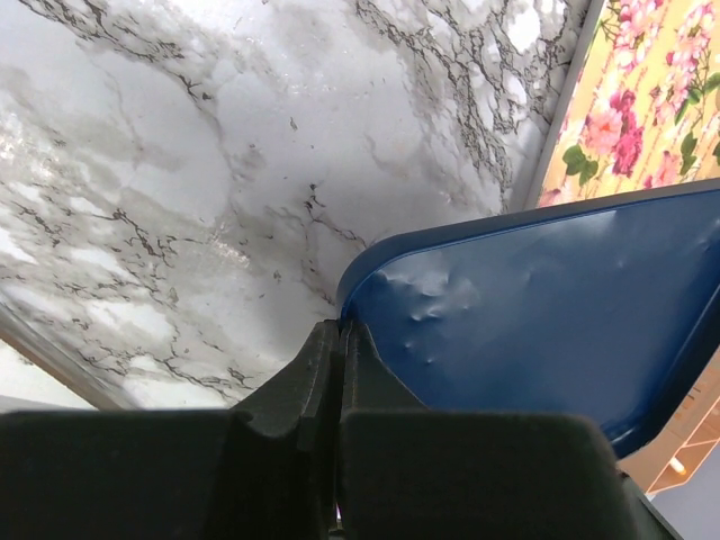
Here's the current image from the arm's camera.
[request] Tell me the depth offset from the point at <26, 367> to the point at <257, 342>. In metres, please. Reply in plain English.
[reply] The point at <257, 342> sits 0.050 m further back.
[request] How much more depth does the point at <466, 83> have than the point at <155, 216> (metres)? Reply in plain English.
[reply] Approximately 0.036 m.
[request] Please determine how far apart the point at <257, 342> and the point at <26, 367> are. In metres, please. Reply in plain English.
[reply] It's about 0.113 m.
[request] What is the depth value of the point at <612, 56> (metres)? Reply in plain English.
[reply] The depth is 0.271 m.
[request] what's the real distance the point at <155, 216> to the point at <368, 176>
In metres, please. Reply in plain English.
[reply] 0.110 m
